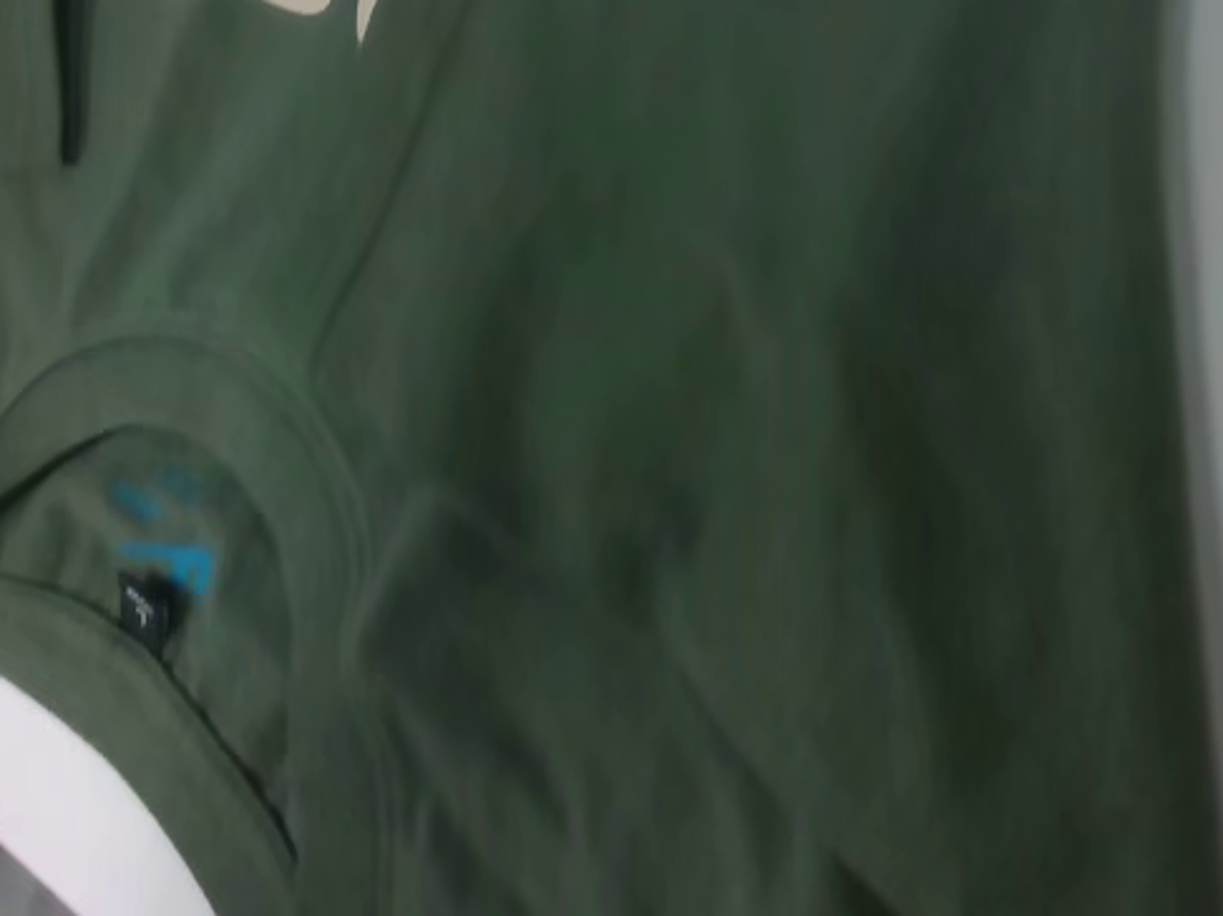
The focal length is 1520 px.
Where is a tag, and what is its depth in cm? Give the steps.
Pixel: (147, 595)
Edges: (145, 577), (145, 645)
Size in the image = 645 - 577 = 68 px
Real size: about 1.5 cm
Distance = focal length * real size / size in the image = 1520 * 1.5 / 68 = 33.5 cm
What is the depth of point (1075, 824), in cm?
20.0
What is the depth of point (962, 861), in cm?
20.6
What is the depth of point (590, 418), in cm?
25.2
